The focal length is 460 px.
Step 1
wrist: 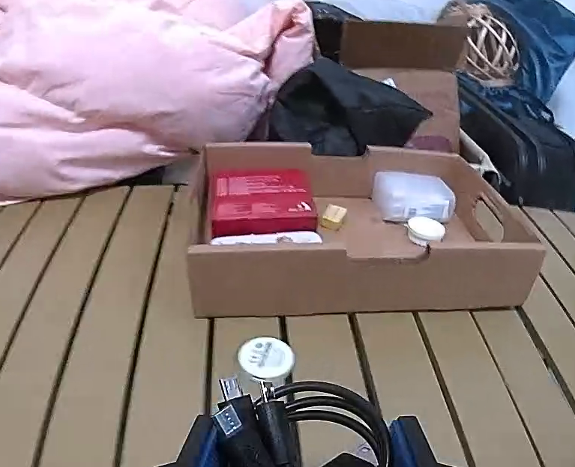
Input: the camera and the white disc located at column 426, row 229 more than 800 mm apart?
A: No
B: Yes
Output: A: No
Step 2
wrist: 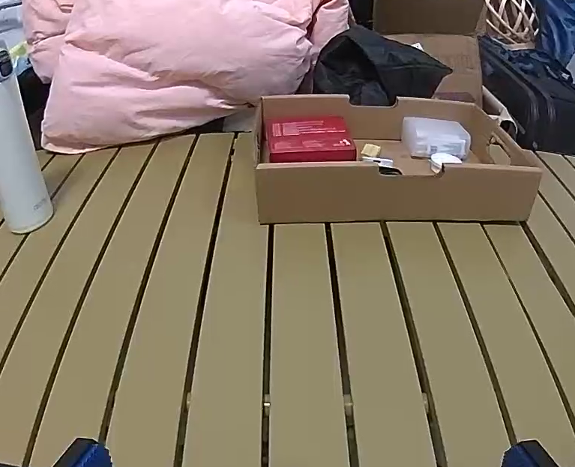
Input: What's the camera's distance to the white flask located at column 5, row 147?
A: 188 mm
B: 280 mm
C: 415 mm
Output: C: 415 mm
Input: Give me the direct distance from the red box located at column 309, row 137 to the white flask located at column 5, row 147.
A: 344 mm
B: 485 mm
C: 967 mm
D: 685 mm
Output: A: 344 mm
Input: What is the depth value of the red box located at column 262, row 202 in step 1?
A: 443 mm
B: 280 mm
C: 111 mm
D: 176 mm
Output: A: 443 mm
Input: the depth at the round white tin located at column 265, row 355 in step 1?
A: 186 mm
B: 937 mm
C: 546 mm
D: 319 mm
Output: D: 319 mm
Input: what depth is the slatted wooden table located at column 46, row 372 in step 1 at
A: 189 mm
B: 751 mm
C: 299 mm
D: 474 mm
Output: C: 299 mm
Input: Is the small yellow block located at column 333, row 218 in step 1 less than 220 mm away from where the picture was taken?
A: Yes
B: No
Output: B: No
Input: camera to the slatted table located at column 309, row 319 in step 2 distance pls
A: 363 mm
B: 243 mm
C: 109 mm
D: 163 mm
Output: A: 363 mm
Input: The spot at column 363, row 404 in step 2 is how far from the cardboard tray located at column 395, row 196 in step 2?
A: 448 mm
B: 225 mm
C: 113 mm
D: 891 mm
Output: B: 225 mm
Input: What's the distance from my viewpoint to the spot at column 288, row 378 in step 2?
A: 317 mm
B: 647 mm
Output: A: 317 mm
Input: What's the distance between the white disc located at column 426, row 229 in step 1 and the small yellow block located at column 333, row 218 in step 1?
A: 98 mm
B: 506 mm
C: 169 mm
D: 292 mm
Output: A: 98 mm
